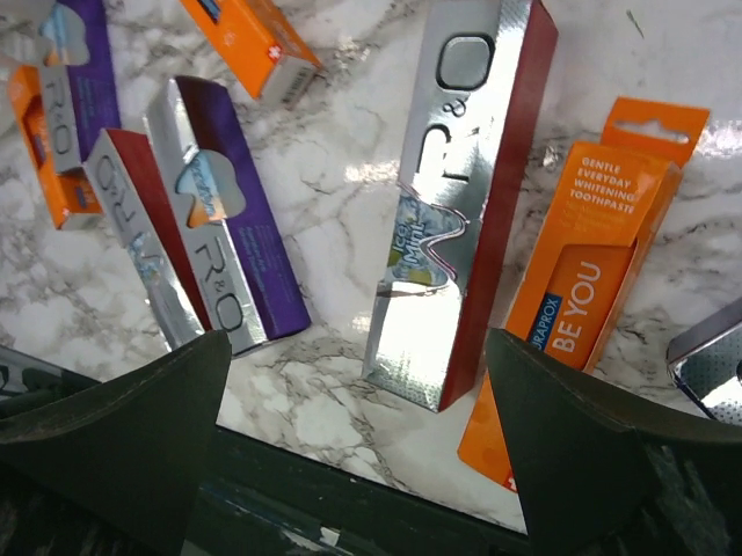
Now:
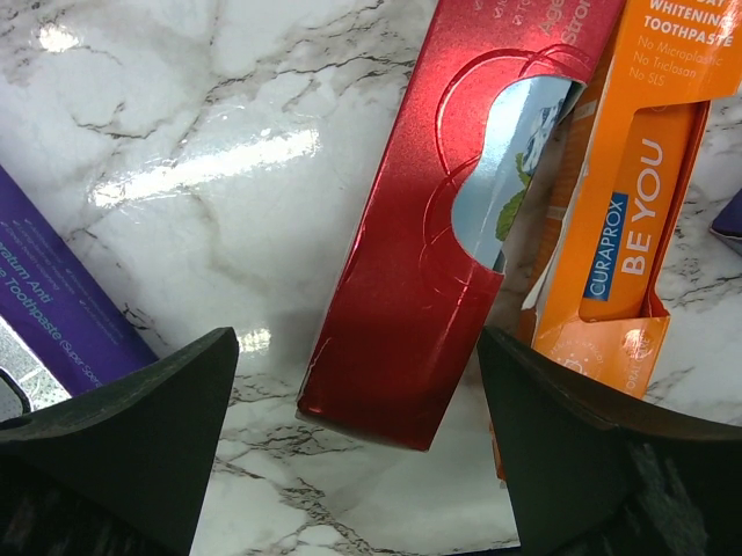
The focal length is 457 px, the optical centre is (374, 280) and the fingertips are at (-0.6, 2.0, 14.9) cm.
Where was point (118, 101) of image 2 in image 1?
[322, 172]
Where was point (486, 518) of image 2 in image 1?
[464, 487]
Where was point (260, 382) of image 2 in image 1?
[355, 348]
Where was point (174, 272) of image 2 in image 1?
[327, 271]
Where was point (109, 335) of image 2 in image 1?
[287, 296]
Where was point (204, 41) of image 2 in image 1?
[369, 149]
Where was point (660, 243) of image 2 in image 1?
[596, 336]
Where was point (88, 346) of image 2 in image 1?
[275, 299]
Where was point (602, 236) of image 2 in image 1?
[538, 320]
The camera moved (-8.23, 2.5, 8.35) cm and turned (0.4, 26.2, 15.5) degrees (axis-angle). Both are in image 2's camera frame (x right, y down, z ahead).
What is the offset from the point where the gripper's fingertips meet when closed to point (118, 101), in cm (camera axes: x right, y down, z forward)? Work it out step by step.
In image 1: (322, 172)
Lens distortion: small
With the camera's turn undone = (322, 172) rotated by (-0.4, -26.2, -15.5) degrees = (49, 208)
Parallax in y = 208 - 101 = 107 px
Pixels from centre = 208 - 280 = -72 px
Depth = (focal length × move down - pixels from centre × move ahead) / parallax = (457 × 2.5 - (-72) × 8.35) / 107 = (1142.5 - (-601.2)) / 107 = 1743.7 / 107 = 16.3 cm
Right of the camera = (x - centre x) × depth / focal length = (118 - 374) × 16.3 / 457 = -9.1 cm
Down from the camera = (y - centre y) × depth / focal length = (101 - 280) × 16.3 / 457 = -6.4 cm
Offset = (right, down, depth) - fingertips = (-9.1, -6.4, 16.3) - (-0.6, 2.0, 14.9) = (-8.5, -8.4, 1.4) cm
Between the fingers? no
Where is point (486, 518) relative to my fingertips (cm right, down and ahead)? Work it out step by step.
In image 1: (464, 487)
Lens distortion: small
With the camera's turn undone = (464, 487) rotated by (-0.4, -26.2, -15.5) degrees = (307, 485)
Parallax in x = 307 - 486 = -179 px
Pixels from centre = 307 - 374 = -67 px
Depth = (focal length × move right - pixels from centre × move ahead) / parallax = (457 × (-8.23) - (-67) × 8.35) / (-179) = (-3761.11 - (-559.45)) / (-179) = -3201.66 / (-179) = 17.9 cm
Right of the camera = (x - centre x) × depth / focal length = (486 - 374) × 17.9 / 457 = 4.4 cm
Down from the camera = (y - centre y) × depth / focal length = (518 - 280) × 17.9 / 457 = 9.3 cm
Offset = (right, down, depth) - fingertips = (4.4, 9.3, 17.9) - (-0.6, 2.0, 14.9) = (5.0, 7.3, 3.0) cm
Between the fingers? no
